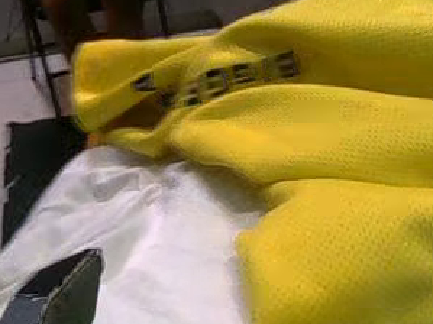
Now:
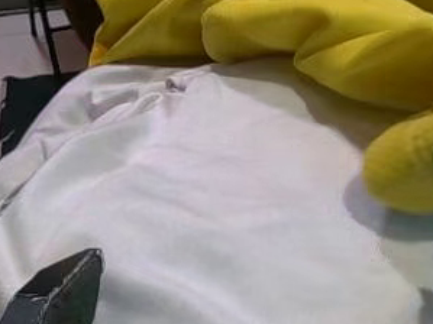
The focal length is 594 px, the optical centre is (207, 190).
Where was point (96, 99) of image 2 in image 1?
[100, 179]
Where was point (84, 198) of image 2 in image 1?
hidden
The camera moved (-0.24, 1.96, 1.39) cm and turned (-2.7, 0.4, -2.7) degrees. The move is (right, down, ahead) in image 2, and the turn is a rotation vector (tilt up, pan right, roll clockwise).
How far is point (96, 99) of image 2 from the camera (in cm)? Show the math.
Match in image 1: (100, 179)
Lens distortion: small
Corrected for the turn = (100, 179) rotated by (2.7, -0.4, 2.7) degrees = (97, 146)
Disparity in y = 146 − 99 = 47 px
Pixels from centre = 146 − 190 = -44 px
Depth = (focal length × move down − pixels from centre × move ahead) / disparity = (594 × 1.96 − (-44) × 1.39) / 47 = (1164.24 − (-61.16)) / 47 = 1225.4 / 47 = 26.1 cm
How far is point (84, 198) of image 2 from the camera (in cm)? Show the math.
Match in image 1: hidden, so can't triangulate
Estimated depth ≈ 15.6 cm
